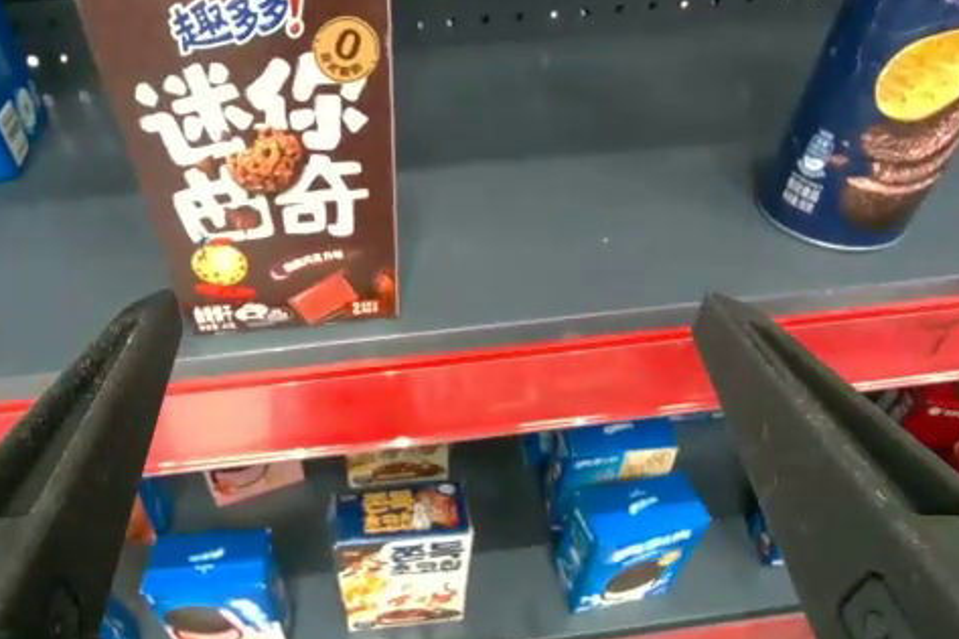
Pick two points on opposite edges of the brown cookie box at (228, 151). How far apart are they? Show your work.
Actual span: about 8.9 cm
Opposite edges: (130, 155), (391, 146)
Span in the image = sqrt((391 - 130)^2 + (155 - 146)^2) = 261 px
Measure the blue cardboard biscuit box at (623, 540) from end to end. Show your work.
Actual span: about 12.4 cm
Opposite edges: (558, 554), (709, 523)
Span in the image = sqrt((709 - 558)^2 + (554 - 523)^2) = 154 px
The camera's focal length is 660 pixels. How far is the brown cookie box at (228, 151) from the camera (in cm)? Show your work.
Depth = focal length * actual span / span in the image = 660 * 8.9 / 261 = 22.5 cm
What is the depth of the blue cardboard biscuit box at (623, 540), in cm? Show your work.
Depth = focal length * actual span / span in the image = 660 * 12.4 / 154 = 53.1 cm
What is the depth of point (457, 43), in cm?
45.7
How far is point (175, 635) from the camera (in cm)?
53.1
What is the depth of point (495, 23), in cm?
45.6
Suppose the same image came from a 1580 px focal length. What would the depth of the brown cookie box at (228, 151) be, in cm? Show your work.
Depth = focal length * actual span / span in the image = 1580 * 8.9 / 261 = 53.9 cm
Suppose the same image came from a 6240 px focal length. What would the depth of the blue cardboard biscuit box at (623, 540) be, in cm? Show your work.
Depth = focal length * actual span / span in the image = 6240 * 12.4 / 154 = 502.4 cm
